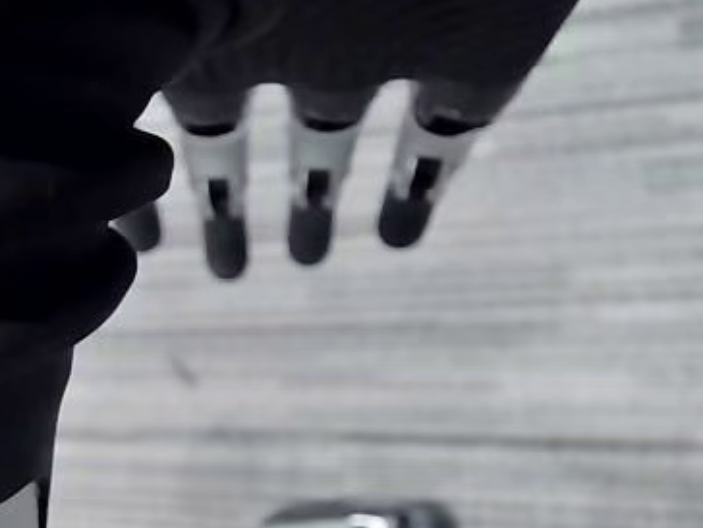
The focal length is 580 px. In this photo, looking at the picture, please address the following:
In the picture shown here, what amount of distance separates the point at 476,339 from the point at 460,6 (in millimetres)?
489

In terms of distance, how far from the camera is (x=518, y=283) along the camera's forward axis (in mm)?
564

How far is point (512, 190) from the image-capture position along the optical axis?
0.59 m

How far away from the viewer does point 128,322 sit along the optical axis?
2.032 feet

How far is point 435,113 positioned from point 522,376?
17.90 inches

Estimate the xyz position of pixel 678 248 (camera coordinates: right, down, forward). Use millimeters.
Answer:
(279, -11, 551)

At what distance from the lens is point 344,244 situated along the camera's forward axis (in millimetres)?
604

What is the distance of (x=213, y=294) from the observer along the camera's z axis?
61.2 cm

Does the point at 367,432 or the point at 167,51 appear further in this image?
the point at 367,432

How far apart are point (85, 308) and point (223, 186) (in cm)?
9.1

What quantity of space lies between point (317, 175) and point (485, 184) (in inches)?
18.41

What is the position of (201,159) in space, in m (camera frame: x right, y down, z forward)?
(-0.037, -0.026, 0.144)

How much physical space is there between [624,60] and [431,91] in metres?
0.57

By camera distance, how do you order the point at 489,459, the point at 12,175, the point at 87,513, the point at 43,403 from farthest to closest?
the point at 87,513, the point at 489,459, the point at 43,403, the point at 12,175

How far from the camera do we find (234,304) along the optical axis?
605mm

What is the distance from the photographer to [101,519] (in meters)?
0.56

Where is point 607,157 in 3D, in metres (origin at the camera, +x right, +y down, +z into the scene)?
(0.230, -0.095, 0.584)

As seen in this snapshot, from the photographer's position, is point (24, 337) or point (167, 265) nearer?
point (24, 337)

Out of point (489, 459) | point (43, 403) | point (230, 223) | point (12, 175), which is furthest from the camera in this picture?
point (489, 459)

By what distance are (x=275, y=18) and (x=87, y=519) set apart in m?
0.62

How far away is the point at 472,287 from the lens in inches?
22.43

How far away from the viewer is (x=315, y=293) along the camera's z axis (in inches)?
23.40

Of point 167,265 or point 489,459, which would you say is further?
point 167,265
